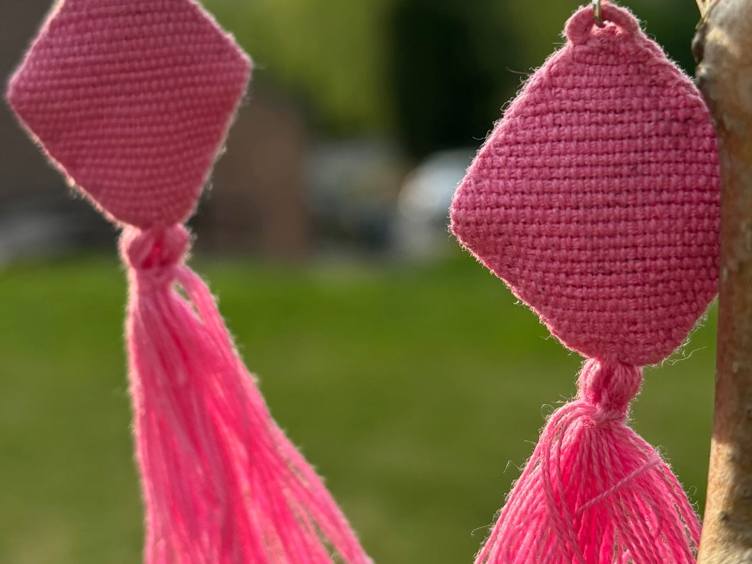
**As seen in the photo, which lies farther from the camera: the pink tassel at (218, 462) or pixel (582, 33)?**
pink tassel at (218, 462)

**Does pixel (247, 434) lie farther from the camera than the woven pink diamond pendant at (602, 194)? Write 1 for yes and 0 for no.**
1

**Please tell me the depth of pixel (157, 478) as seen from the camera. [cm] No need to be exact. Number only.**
17

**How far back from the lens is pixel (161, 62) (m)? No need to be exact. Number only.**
0.16

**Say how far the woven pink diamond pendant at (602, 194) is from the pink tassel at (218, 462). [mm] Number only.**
55

